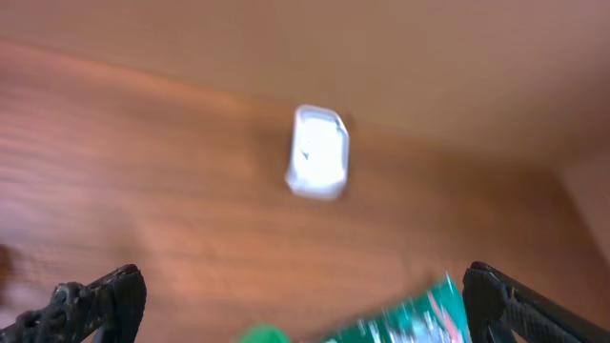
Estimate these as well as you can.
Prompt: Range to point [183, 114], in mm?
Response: ~561 mm

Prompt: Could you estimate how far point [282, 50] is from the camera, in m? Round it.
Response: ~0.53 m

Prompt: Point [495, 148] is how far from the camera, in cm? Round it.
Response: ~77 cm

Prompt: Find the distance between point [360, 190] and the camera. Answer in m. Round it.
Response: ~0.61 m

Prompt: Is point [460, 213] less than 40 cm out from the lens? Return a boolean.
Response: false

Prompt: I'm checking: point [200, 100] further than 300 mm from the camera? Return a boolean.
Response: true

